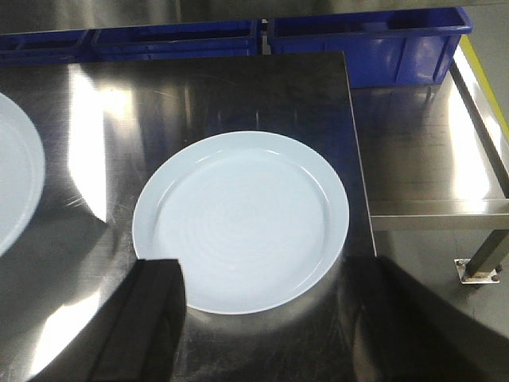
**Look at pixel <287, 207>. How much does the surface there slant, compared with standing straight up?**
88°

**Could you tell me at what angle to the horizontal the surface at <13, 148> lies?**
31°

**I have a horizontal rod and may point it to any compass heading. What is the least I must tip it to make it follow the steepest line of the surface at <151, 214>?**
38°

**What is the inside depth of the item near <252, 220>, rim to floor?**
15 mm

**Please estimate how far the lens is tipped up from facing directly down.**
38°

